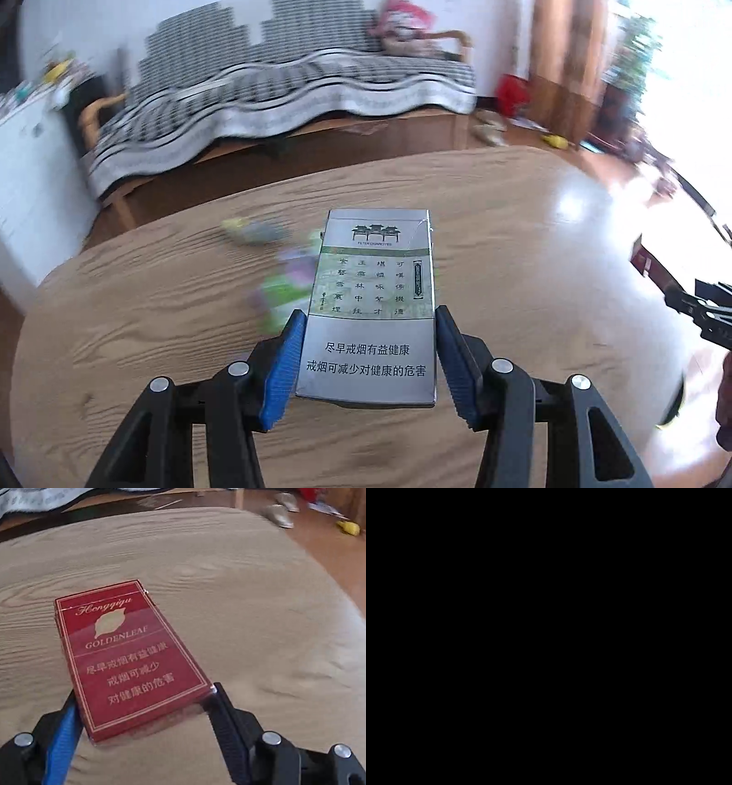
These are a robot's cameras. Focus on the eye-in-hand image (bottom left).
point-to-point distance the point at (39, 546)–the red cigarette pack at (130, 659):
0.38 m.
farther from lens, the red cigarette pack at (130, 659) or the point at (69, 508):
The point at (69, 508).
the point at (297, 545) depth (from camera):
0.36 m.
the point at (39, 546) depth estimate:
0.37 m.
the point at (304, 726) camera distance:
0.19 m.
farther from lens, the point at (149, 580) or the point at (151, 508):
The point at (151, 508).
